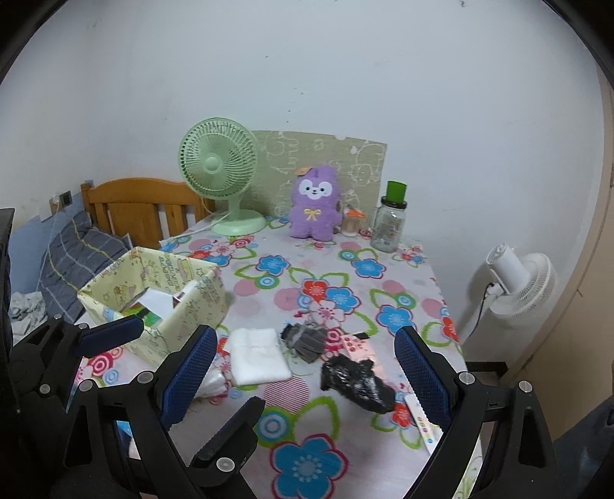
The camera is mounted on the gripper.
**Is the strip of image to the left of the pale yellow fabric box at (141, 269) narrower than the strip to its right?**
yes

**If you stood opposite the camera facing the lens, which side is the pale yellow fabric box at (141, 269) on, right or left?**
right

